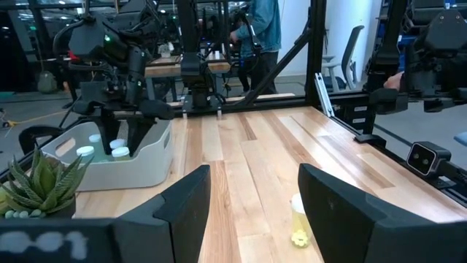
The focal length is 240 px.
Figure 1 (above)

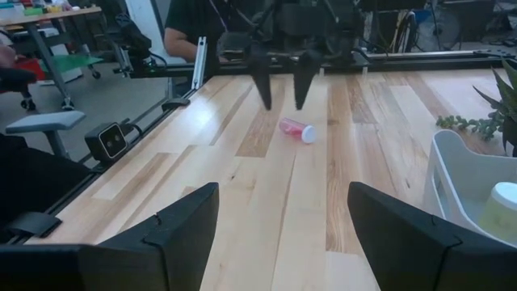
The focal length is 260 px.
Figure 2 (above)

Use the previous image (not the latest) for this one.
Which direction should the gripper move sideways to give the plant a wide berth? right
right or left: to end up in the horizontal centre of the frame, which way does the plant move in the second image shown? left
